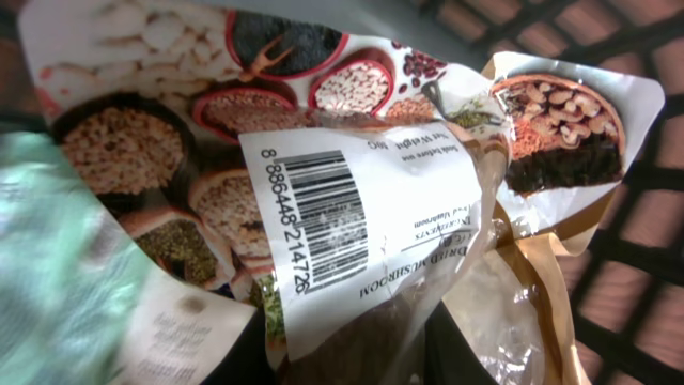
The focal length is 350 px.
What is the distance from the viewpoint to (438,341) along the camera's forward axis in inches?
2.69
